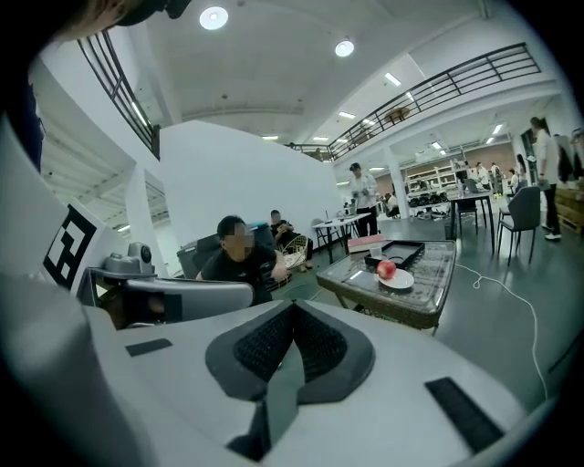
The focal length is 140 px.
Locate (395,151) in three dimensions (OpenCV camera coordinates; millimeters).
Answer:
(3415, -2728, 3605)

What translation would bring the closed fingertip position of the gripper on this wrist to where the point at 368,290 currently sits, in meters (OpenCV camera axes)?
(0.308, 0.178, 0.388)

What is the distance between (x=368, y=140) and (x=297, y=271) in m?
4.618

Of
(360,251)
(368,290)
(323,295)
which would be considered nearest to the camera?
(368,290)

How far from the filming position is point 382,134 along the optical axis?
318.0 cm

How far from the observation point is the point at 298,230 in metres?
3.050

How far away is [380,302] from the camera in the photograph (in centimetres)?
41.0

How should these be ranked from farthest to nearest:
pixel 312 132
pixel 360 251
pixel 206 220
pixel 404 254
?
1. pixel 312 132
2. pixel 206 220
3. pixel 360 251
4. pixel 404 254

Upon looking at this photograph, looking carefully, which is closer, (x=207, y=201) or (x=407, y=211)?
(x=207, y=201)

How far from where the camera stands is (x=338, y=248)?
306.1 cm

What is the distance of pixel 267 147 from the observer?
2811 millimetres

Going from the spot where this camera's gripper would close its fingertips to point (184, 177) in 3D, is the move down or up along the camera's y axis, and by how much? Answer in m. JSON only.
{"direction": "up", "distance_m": 1.068}

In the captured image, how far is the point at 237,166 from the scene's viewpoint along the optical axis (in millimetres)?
2484

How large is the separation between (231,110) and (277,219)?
195.17 inches

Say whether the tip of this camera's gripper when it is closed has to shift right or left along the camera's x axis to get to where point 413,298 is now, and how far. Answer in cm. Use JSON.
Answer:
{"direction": "right", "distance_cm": 40.6}

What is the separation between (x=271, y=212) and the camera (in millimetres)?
2666

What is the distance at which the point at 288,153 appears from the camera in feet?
10.075

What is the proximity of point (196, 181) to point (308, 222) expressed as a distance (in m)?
2.478

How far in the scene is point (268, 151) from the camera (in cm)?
281.5

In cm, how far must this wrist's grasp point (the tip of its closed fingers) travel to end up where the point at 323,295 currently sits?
165.9

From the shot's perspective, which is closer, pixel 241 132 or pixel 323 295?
pixel 323 295

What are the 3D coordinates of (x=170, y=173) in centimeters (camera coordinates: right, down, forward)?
(-224.2, -108.5, 190.3)

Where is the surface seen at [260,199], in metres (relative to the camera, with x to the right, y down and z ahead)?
(-0.658, -0.680, 2.677)

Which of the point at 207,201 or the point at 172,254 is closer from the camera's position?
the point at 207,201

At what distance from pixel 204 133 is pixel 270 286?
321.1 cm

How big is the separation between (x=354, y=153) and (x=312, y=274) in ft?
14.972

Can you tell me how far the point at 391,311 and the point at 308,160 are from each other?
3.701 metres
